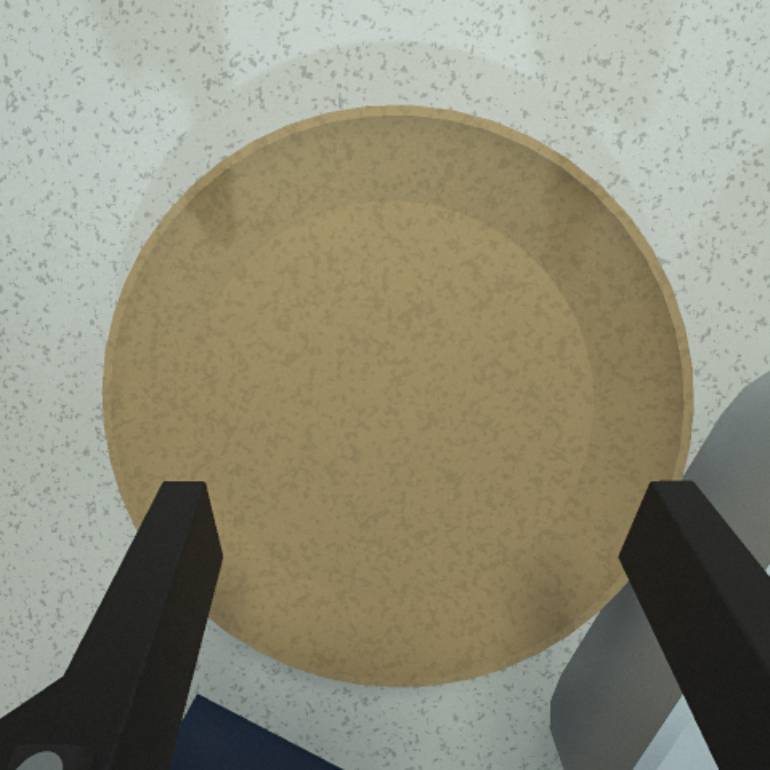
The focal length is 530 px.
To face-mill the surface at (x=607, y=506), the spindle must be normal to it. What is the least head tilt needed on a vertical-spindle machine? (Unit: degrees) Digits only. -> 30
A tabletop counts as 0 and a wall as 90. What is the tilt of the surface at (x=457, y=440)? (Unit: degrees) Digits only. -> 0
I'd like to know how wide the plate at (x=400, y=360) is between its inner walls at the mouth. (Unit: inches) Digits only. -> 5.2
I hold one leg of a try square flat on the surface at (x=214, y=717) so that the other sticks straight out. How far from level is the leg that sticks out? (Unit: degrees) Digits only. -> 0
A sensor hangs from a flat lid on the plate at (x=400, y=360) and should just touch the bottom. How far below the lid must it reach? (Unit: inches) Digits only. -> 0.4
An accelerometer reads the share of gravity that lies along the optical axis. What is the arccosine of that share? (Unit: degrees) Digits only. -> 8
